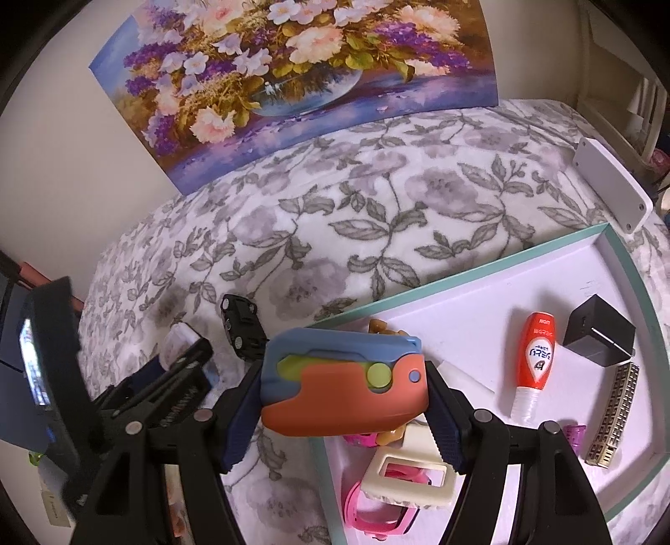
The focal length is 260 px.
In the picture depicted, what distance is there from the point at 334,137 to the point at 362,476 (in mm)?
402

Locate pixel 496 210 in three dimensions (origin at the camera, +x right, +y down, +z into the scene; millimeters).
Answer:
(149, -80, 202)

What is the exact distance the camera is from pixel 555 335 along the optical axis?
0.14 metres

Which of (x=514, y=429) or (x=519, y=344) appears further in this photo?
(x=519, y=344)

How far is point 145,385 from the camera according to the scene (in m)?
0.16

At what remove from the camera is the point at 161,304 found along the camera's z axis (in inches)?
11.93

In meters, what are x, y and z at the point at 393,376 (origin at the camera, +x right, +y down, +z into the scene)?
(0.022, 0.034, 0.103)

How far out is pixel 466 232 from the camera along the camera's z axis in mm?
205

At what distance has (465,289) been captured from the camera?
17.6 cm

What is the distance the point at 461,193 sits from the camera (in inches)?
8.69

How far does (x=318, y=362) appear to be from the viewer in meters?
0.11

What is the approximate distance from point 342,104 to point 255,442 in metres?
0.42

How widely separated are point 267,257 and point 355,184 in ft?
0.41

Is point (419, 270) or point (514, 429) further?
point (419, 270)

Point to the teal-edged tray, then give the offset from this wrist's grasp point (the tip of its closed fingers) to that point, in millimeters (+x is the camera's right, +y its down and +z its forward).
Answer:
(461,281), offset (85, -46, 38)

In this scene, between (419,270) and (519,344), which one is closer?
(519,344)

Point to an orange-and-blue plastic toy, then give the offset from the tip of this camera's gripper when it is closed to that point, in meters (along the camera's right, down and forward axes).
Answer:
(343, 383), offset (0.000, -0.001, -0.029)

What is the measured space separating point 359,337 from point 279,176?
0.30 m

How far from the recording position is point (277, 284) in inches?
9.78
